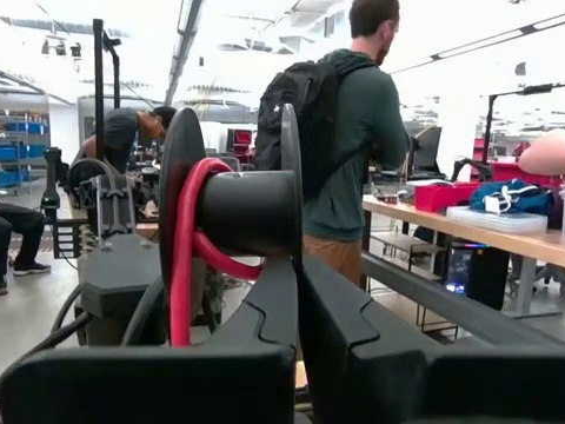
How far off is the black spool at (x=233, y=212) from whoever took this picture? Use a full sentence.
Answer:
The z-distance from the camera to the black spool at (x=233, y=212) is 0.12 m.
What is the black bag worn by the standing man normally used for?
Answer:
It is normally used for carrying personal belongings on one's back.
camera-to-surface at (x=496, y=74) minus camera-to-surface at (x=266, y=322)? Use a full sentence.
Answer:
Relative to the camera, the surface at (x=496, y=74) is deeper than the surface at (x=266, y=322) by 4.41 m.
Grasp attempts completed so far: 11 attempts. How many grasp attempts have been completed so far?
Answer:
So far, 11 attempts have been completed.
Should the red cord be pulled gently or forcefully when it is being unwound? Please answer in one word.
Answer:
Gently
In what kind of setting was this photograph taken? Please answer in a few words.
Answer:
An indoor workshop or laboratory
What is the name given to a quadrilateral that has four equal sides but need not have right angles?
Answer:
Such a quadrilateral is called a rhombus.
